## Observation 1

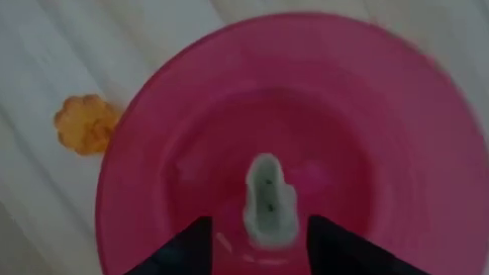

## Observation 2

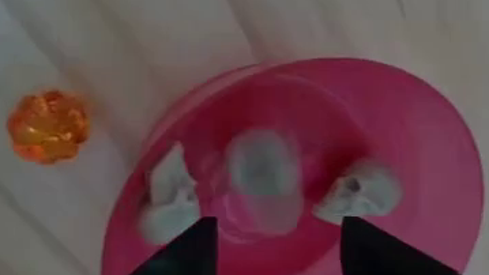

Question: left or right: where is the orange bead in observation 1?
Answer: left

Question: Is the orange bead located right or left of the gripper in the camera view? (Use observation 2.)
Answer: left

